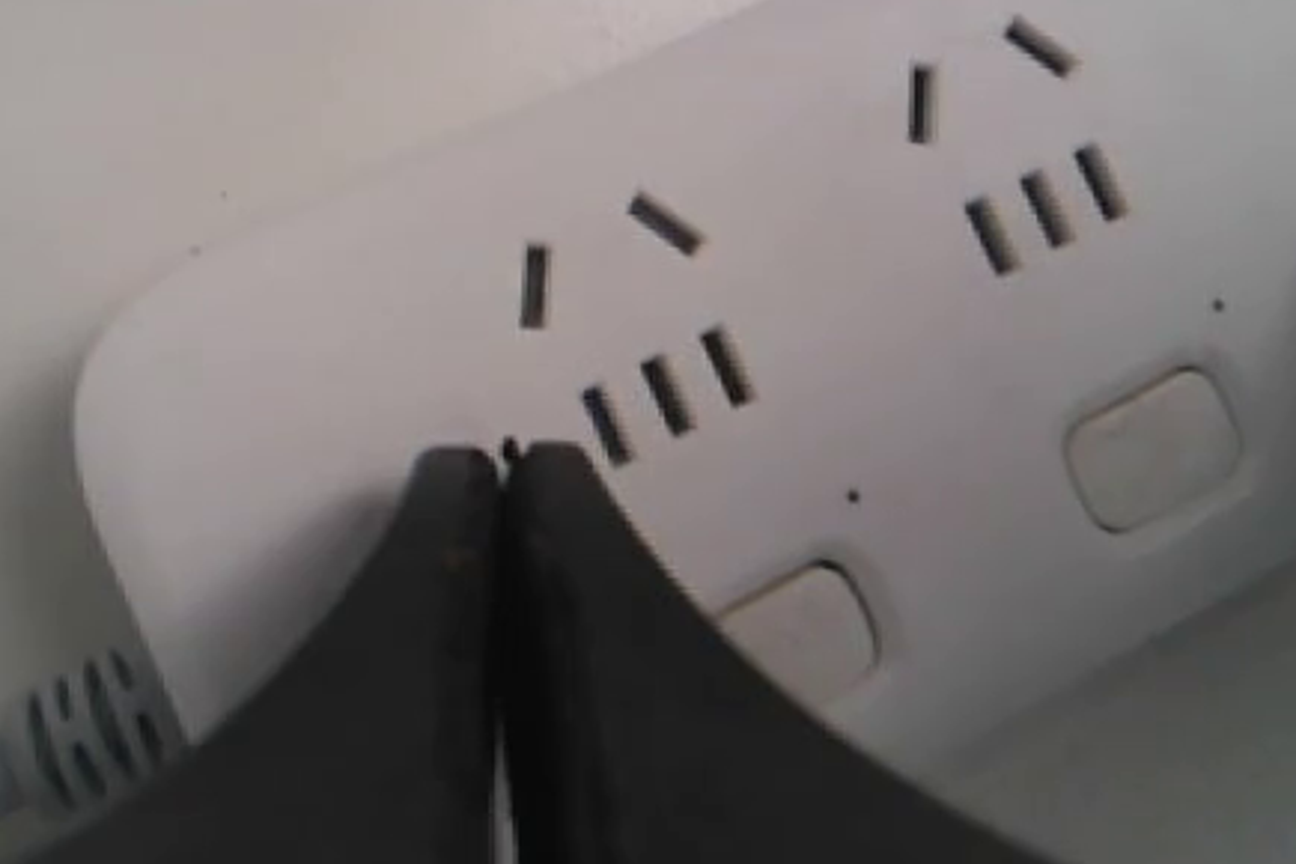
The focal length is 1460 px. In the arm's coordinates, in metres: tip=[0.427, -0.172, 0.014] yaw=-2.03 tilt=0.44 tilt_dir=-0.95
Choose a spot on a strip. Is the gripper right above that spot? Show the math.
Strip: at (344, 326)
Spot straight below the gripper: (422, 532)
Offset right in the picture ≈ -0.012 m
Offset up in the picture ≈ 0.023 m
Picture right, in the arm's axes = (cos(yaw), sin(yaw)) = (cos(-2.03), sin(-2.03)) = (-0.443, -0.896)
Picture up, in the arm's axes = (-sin(yaw), cos(yaw)) = (0.896, -0.443)
Move = offset right * picture right + offset up * picture up = -0.012 * (-0.443, -0.896) + 0.023 * (0.896, -0.443) = (0.026, 0.001) m
Goal = tip + move = (0.427, -0.172) + (0.026, 0.001) = (0.453, -0.171) m
Length of the move = sqrt(0.026^2 + 0.001^2) = 0.026 m
Lined up (within 0.02 m)? 0.026 >= 0.02, so no
